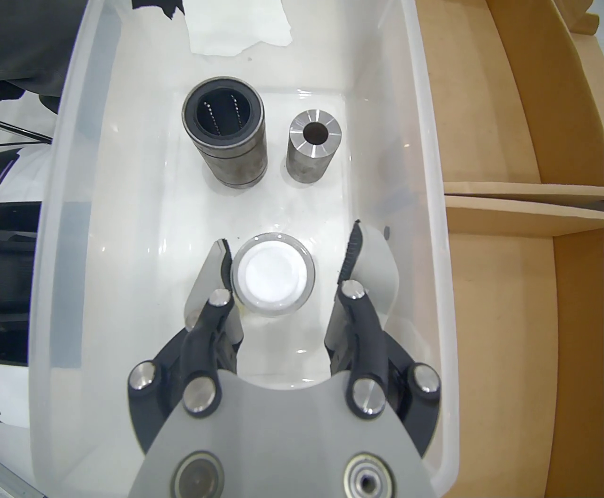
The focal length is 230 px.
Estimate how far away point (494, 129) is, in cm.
22.8
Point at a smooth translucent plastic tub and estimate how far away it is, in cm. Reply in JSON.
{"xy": [135, 211], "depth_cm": 17.6}
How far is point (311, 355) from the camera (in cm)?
19.2
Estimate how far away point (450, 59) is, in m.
0.236
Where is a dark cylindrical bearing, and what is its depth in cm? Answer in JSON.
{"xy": [223, 111], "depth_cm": 15.8}
